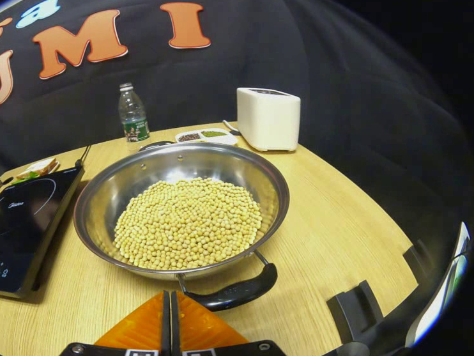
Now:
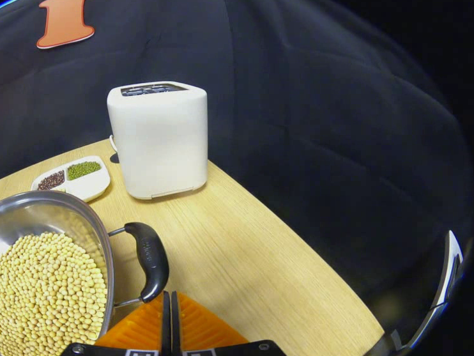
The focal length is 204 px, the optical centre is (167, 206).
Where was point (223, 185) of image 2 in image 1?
[307, 153]
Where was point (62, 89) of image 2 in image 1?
[189, 82]
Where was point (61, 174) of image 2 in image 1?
[196, 135]
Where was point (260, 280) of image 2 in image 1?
[325, 189]
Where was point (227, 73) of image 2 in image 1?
[305, 88]
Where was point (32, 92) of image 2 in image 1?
[165, 79]
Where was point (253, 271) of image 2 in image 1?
[321, 185]
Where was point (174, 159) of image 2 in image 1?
[281, 130]
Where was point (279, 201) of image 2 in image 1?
hidden
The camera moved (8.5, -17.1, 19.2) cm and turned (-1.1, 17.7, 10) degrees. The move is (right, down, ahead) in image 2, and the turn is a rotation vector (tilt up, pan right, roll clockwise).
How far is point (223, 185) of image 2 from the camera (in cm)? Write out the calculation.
In image 1: (307, 153)
Lens distortion: too large to triangulate
Depth ≈ 31.8 cm
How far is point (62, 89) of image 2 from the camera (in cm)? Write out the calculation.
In image 1: (189, 82)
Lens distortion: too large to triangulate
Depth ≈ 44.2 cm
